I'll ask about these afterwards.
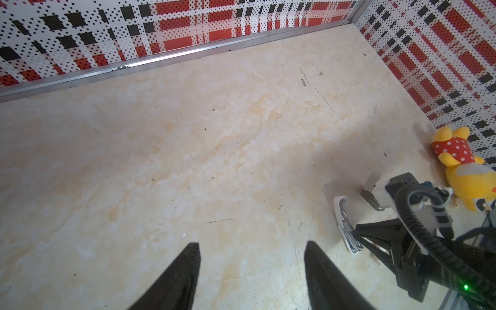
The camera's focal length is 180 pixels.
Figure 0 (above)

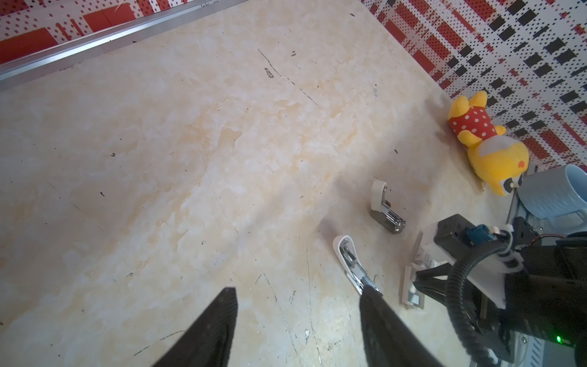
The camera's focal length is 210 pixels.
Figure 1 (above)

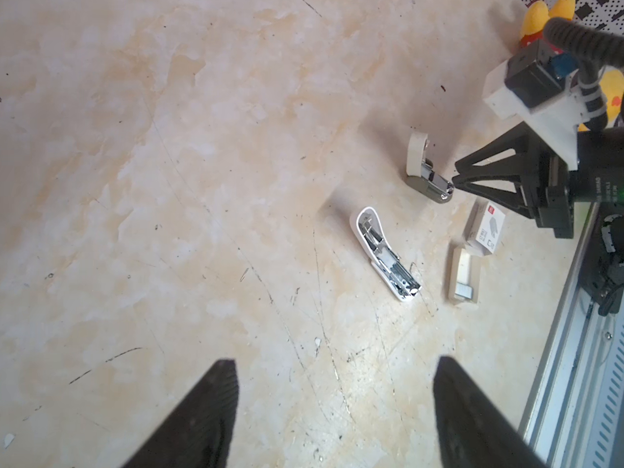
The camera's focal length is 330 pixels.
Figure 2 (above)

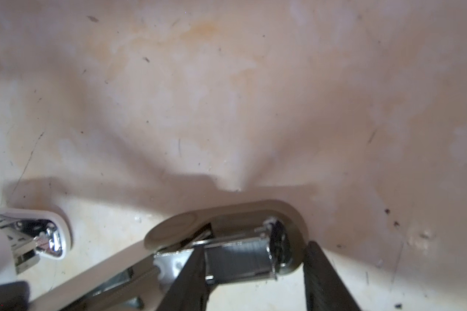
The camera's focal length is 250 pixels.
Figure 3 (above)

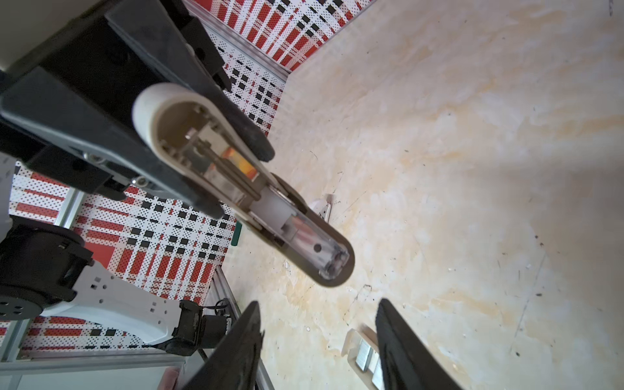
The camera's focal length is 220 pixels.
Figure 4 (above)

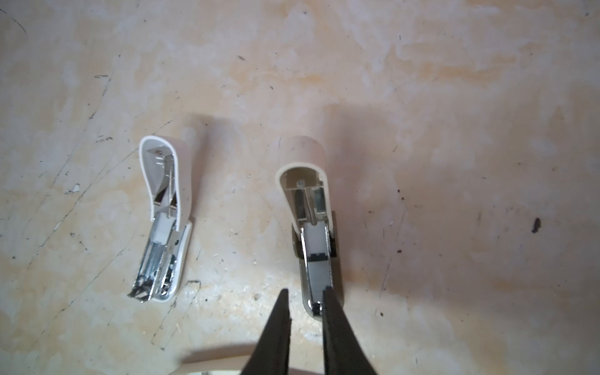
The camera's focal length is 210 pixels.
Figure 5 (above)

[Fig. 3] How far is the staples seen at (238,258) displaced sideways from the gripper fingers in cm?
Left by 0.4 cm
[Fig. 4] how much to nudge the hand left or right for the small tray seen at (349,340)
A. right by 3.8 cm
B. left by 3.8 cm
A
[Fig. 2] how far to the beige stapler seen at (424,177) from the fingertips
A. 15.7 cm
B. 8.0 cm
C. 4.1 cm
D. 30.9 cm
D
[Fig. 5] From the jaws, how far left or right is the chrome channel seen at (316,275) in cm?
Right by 0.9 cm
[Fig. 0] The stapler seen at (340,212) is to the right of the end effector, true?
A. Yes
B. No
A
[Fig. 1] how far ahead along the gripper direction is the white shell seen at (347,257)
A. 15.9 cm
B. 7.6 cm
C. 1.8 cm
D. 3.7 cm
A
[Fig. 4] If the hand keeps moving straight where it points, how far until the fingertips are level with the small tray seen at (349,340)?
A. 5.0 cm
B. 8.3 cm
B
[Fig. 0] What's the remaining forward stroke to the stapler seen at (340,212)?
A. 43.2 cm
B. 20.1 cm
B
